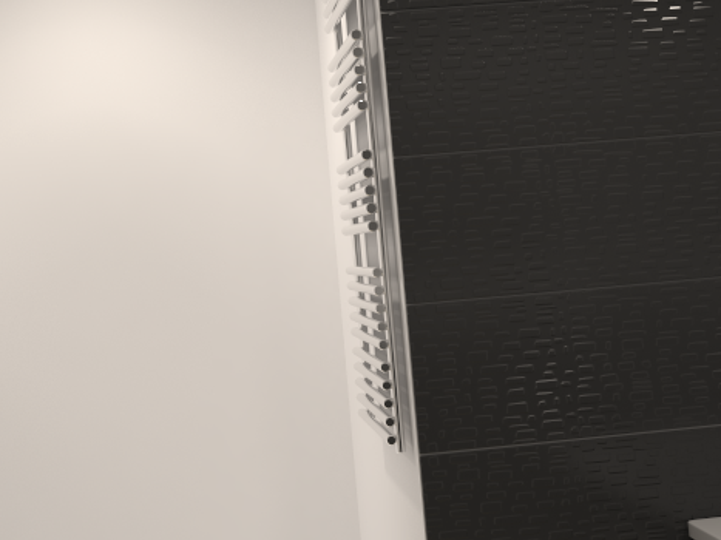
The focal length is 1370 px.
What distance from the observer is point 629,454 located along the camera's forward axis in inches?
104

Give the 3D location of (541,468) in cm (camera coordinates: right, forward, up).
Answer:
(34, 263, -37)

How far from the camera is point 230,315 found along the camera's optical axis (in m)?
3.74

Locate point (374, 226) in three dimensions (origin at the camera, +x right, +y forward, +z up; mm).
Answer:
(26, 2643, 86)

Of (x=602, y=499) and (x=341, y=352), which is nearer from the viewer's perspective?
(x=602, y=499)

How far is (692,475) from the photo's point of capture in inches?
105

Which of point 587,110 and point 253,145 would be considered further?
point 253,145

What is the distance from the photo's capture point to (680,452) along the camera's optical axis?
2.66 m

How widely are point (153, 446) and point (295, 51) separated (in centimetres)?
114

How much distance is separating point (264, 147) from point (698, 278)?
146cm

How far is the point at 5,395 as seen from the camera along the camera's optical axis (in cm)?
367

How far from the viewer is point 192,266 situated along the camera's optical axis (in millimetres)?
3728

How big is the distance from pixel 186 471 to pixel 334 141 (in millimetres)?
979

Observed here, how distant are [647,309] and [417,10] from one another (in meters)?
0.72

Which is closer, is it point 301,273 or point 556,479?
point 556,479

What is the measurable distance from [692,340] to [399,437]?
1.94 feet

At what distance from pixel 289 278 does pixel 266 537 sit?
70 centimetres

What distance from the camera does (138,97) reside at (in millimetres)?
3706

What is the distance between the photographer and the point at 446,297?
2.60 meters

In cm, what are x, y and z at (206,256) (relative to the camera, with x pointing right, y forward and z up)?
(-42, 373, 4)

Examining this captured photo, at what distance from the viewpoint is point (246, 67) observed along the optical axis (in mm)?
3740
